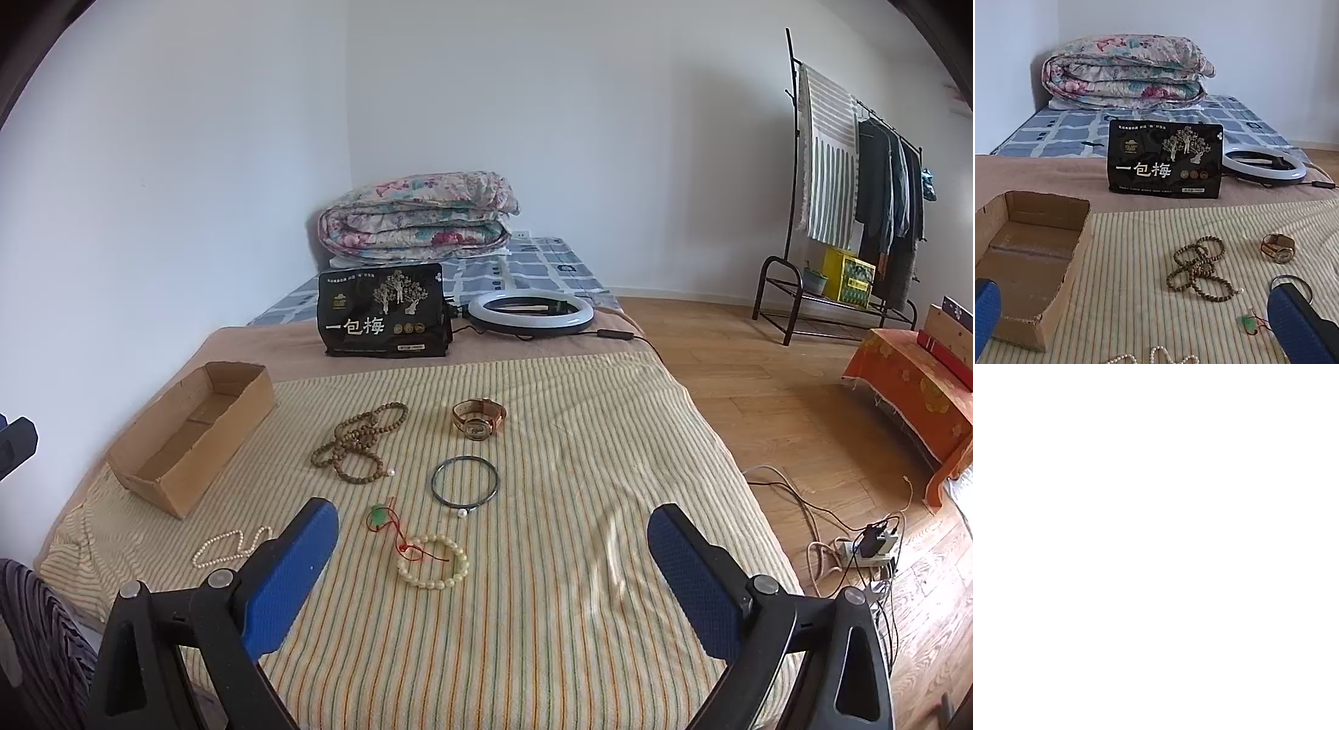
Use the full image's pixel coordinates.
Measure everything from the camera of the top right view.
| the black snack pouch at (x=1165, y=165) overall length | 235 mm |
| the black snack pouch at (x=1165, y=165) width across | 152 mm |
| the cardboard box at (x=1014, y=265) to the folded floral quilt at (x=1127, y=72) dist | 1083 mm |
